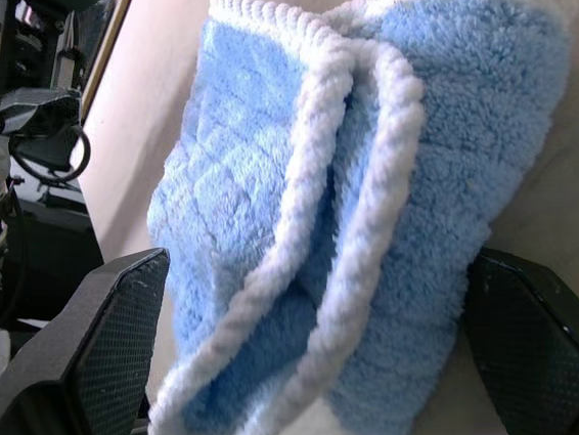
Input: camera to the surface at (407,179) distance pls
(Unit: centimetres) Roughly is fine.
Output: In camera coordinates, the surface at (407,179) has a depth of 7 centimetres.
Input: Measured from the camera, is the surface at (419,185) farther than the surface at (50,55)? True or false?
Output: false
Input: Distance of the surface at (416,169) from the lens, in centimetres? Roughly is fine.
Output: Looking through the camera, the surface at (416,169) is about 8 centimetres away.
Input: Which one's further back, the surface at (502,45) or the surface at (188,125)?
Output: As for the surface at (502,45) and the surface at (188,125), the farther away is the surface at (188,125).
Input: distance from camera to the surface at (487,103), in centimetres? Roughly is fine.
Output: Looking through the camera, the surface at (487,103) is about 8 centimetres away.
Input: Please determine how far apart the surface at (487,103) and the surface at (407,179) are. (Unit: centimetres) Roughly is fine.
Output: In the real scene, the surface at (487,103) and the surface at (407,179) are separated by 2 centimetres, point to point.
